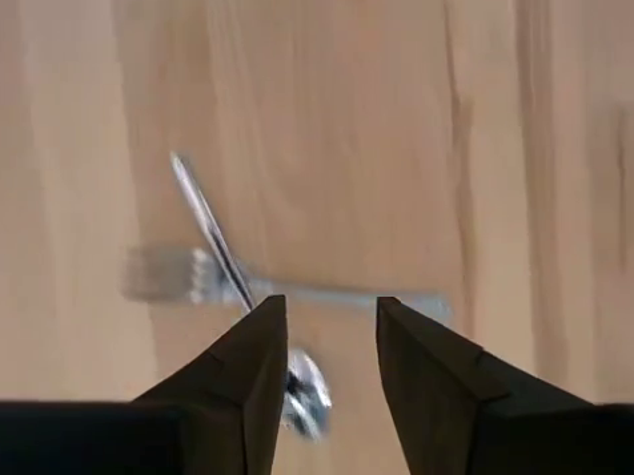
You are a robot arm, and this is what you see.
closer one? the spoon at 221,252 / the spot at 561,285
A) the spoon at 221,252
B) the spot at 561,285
A

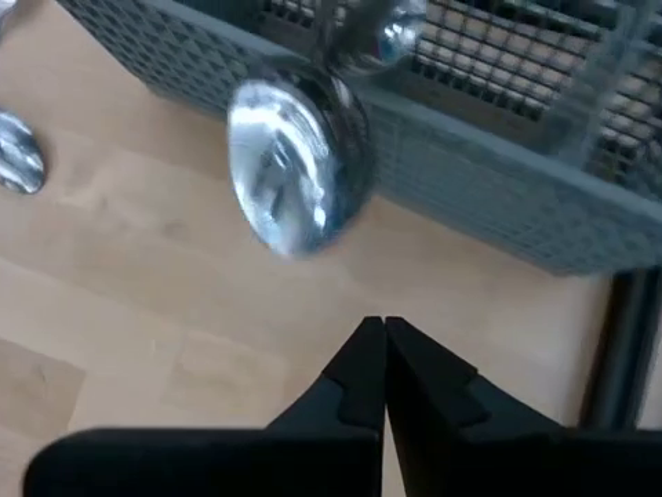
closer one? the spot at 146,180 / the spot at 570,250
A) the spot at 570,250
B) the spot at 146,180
A

